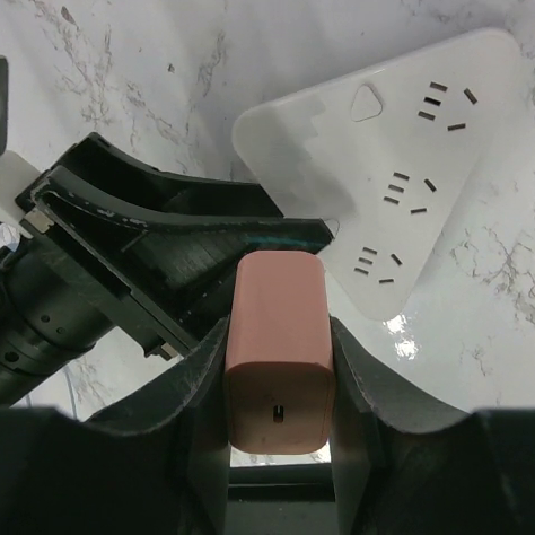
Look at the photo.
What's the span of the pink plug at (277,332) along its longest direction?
about 56 mm

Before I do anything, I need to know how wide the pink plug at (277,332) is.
about 25 mm

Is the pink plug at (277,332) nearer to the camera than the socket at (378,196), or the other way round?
the pink plug

